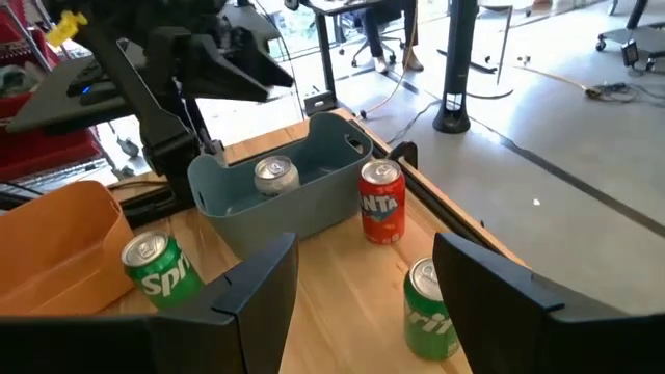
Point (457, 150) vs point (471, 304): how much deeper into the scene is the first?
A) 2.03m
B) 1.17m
A

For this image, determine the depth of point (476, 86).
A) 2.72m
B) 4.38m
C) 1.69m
A

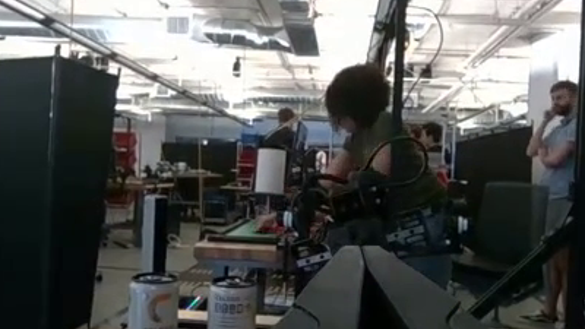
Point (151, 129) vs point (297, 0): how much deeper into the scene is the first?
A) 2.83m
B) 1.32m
B

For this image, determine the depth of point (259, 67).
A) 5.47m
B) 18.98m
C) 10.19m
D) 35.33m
A

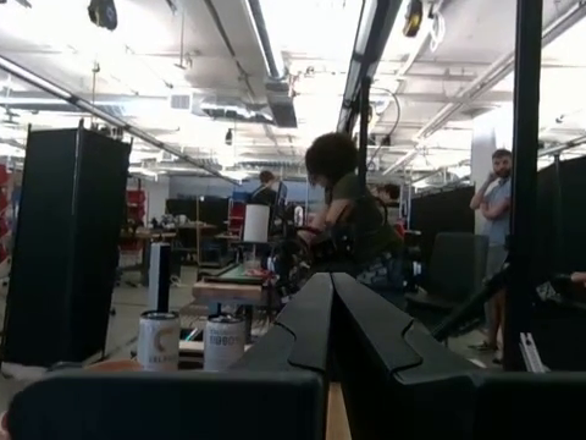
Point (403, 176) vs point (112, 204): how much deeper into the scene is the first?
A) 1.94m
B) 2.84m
A

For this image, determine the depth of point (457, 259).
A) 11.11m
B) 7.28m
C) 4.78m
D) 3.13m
D

